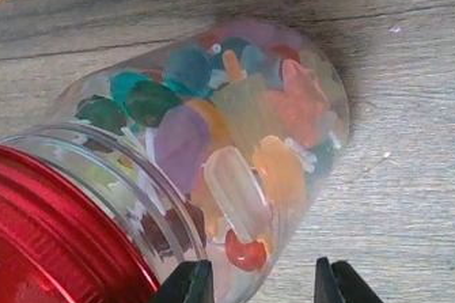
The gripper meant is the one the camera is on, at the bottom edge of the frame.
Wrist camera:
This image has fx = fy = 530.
Align with the lid: left or right? Left
What's the approach distance from the fingertips to the jar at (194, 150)? 0.033 meters
Would a move to the left bring the gripper in line with the jar? True or false? True
Based on the wrist camera, what up or down move of the end effector aligns it with the jar? Up: 0.011 meters
